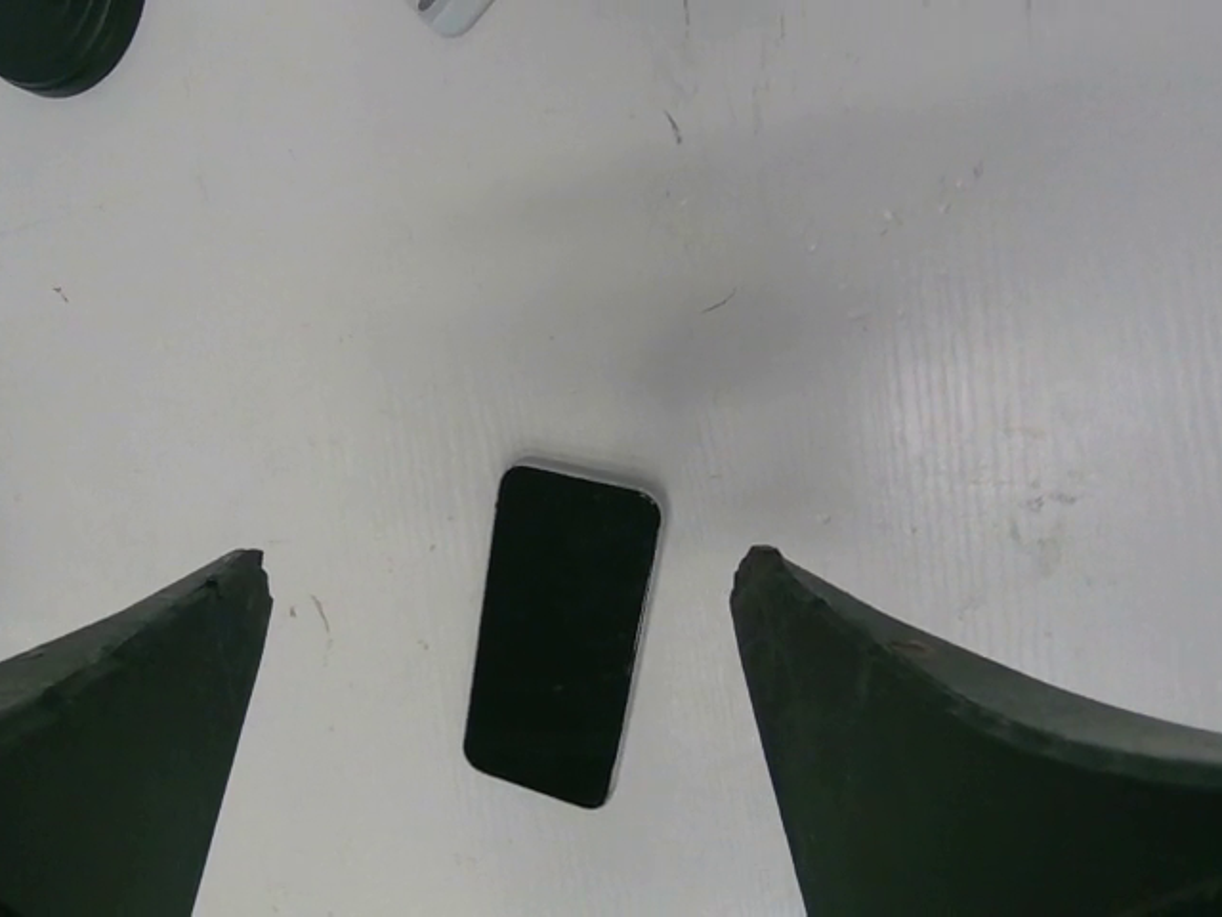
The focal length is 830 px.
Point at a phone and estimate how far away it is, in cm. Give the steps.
Position in the image: (573, 524)
Edge pixels: (481, 622), (637, 650)
Apparent span = √((637 − 481)² + (650 − 622)²) = 158 px
Actual span ≈ 6.9 cm
Distance from the camera = focal length × actual span ÷ apparent span = 830 × 6.9 ÷ 158 = 36.2 cm
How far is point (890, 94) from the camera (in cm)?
28.1
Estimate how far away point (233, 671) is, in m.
0.13
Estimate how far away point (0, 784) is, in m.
0.07
